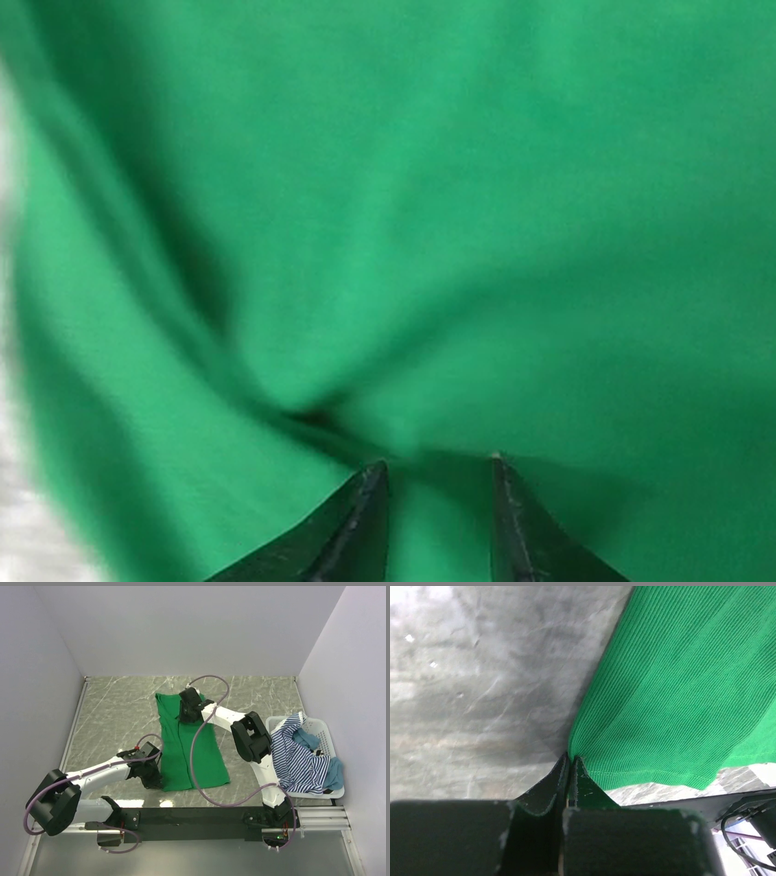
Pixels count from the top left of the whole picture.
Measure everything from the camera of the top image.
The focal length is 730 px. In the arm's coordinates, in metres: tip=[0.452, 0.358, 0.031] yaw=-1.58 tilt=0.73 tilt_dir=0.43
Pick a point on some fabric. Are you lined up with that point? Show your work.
Fabric: pixel (595, 195)
Where the gripper would land if lowered vertically: (454, 469)
Offset right in the image ≈ 0.028 m
Offset up in the image ≈ 0.057 m
Image right, in the arm's axes = (cos(yaw), sin(yaw)) = (cos(-1.58), sin(-1.58)) = (-0.009, -1.000)
Image up, in the arm's axes = (-sin(yaw), cos(yaw)) = (1.000, -0.009)
Move = offset right × image right + offset up × image up = 0.028 × (-0.009, -1.000) + 0.057 × (1.000, -0.009) = (0.057, -0.029) m
Target = tip + move = (0.452, 0.358) + (0.057, -0.029) = (0.509, 0.329) m
Distance to move = √(0.057² + (-0.029)²) = 0.064 m
Lined up (within 0.02 m)? 0.064 ≥ 0.02, so no
